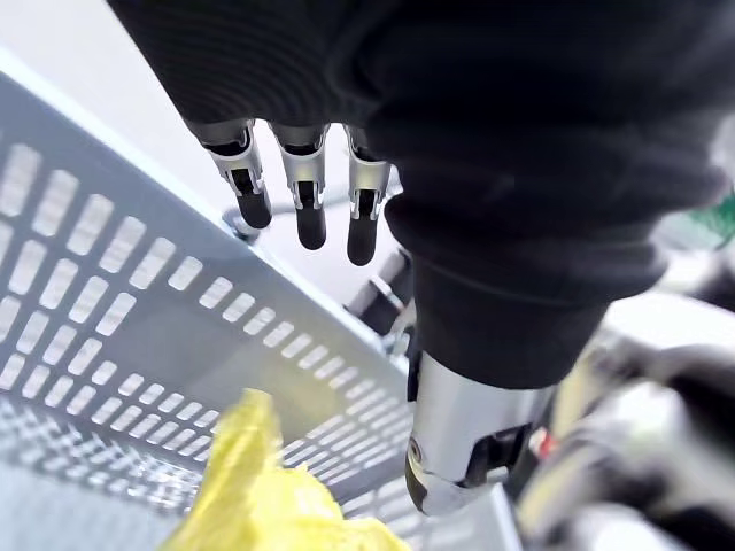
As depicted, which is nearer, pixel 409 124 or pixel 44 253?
pixel 409 124

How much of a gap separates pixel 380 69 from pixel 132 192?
0.127 m

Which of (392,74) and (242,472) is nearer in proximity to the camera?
(392,74)

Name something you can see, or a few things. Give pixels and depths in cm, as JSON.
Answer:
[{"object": "slotted basket wall", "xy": [105, 288], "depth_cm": 16.9}]

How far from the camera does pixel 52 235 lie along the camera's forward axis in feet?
0.484

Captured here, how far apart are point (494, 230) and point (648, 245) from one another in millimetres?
32

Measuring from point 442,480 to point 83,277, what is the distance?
7.15 inches

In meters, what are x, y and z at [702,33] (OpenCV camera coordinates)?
(0.044, -0.034, 0.046)

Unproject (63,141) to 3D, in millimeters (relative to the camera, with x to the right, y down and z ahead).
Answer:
(-114, -53, 126)

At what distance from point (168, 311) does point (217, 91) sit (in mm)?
141

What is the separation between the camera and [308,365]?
0.226 meters

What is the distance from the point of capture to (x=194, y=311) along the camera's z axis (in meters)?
0.188

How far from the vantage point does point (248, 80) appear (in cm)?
7.4

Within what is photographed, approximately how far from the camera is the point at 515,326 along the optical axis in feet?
0.268

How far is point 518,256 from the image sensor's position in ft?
0.209

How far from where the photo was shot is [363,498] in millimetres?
301

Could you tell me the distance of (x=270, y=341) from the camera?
8.27 inches

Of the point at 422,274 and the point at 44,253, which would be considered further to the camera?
the point at 44,253
